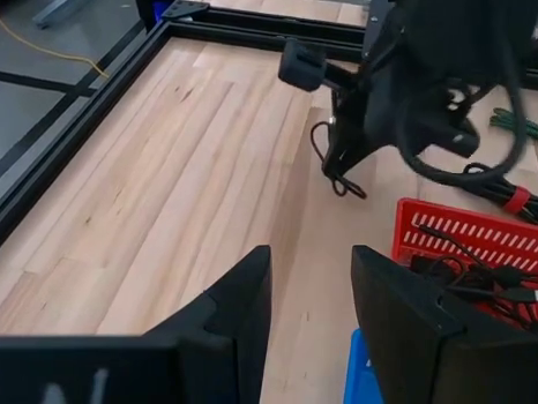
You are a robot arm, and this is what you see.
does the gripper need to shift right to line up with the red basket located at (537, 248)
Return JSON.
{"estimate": true}
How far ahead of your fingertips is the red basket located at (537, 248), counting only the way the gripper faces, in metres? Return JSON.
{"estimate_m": 0.184}
